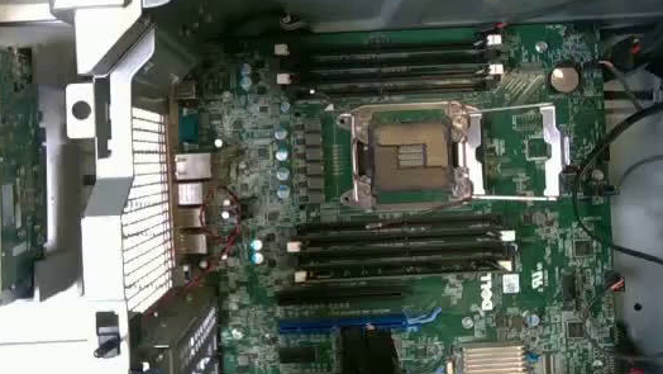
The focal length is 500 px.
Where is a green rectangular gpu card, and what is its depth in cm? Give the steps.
Location: (19, 170)
Edges: (20, 48), (22, 297)
Size in the image = √((22 - 20)² + (297 - 48)²) = 249 px
Physical size ≈ 16.4 cm
Distance = focal length × physical size / size in the image = 500 × 16.4 / 249 = 32.9 cm
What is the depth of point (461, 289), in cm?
35.5
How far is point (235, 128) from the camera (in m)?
0.36
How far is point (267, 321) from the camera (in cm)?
35.7
